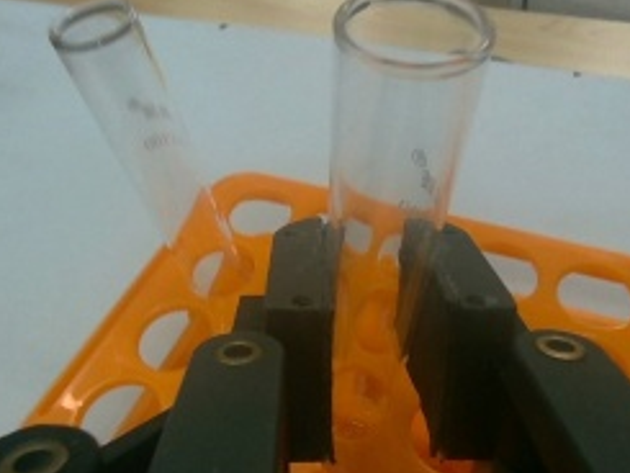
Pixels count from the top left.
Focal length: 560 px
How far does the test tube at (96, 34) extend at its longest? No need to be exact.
0.07 m

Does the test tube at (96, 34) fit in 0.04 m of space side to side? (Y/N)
Y

